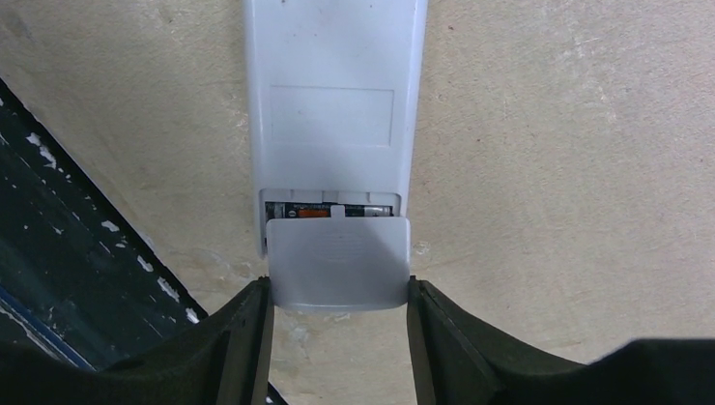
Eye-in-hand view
Question: For this image, determine the depth of the spot at pixel (467, 210). Measure in mm. Roughly is fine.
Answer: 166 mm

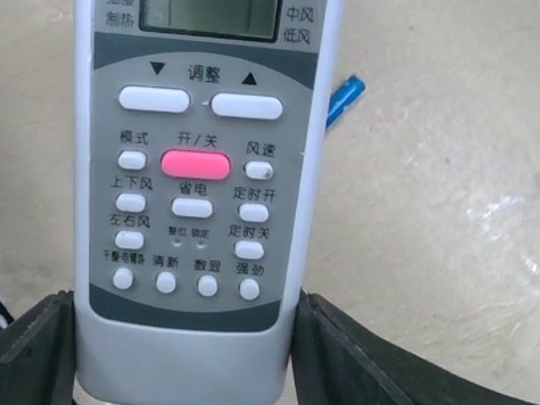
Question: For this image, determine the depth of the spot at pixel (128, 339). Measure in mm. Roughly is fine.
Answer: 131 mm

